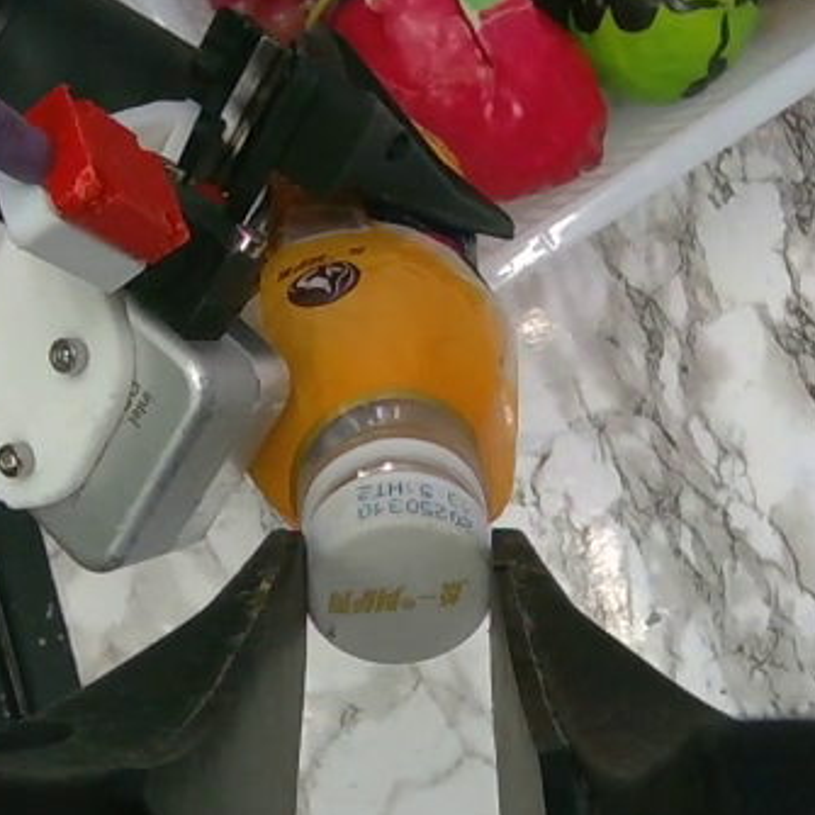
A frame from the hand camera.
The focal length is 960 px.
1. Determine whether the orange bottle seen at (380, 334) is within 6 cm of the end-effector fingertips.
yes
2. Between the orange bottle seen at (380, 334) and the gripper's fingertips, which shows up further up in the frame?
the orange bottle seen at (380, 334)
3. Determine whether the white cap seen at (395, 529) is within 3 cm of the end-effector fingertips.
yes
